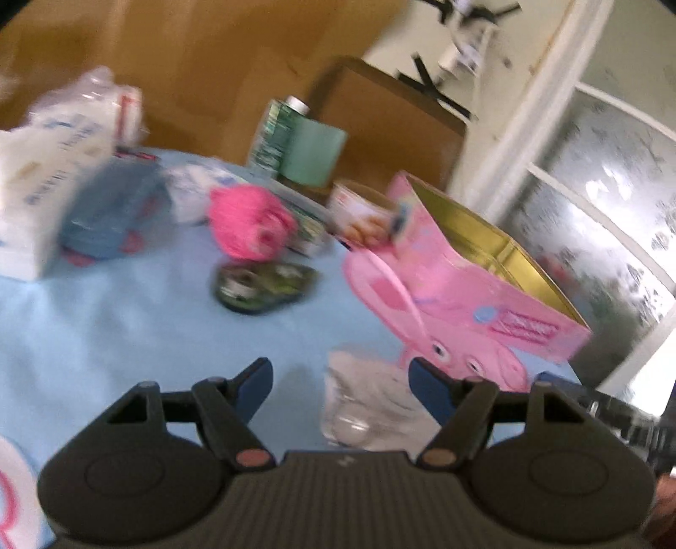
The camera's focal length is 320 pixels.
- I'd like the distance from the camera to the blue cloth at x=106, y=211.
- 17.0 cm
- Which one is closer up, the blue sheet at x=127, y=330 or the spot at x=355, y=483?
- The spot at x=355, y=483
- Along the viewing direction, how far away is the dark flat pouch at x=262, y=283?
- 21.5 cm
